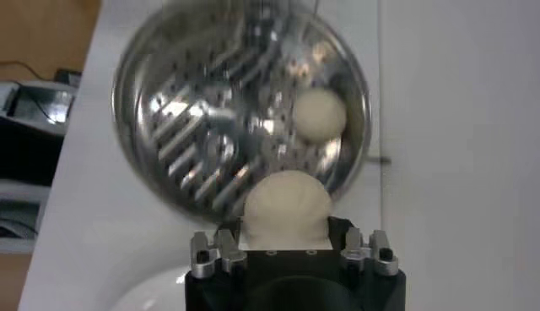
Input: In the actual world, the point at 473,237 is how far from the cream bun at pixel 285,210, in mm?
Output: 530 mm
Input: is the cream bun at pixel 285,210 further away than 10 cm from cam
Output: yes
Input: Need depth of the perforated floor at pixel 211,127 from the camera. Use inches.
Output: 14.9 in
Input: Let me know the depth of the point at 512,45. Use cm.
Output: 70.9 cm
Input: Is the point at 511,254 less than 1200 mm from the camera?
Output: yes
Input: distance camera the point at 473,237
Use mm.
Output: 556 mm
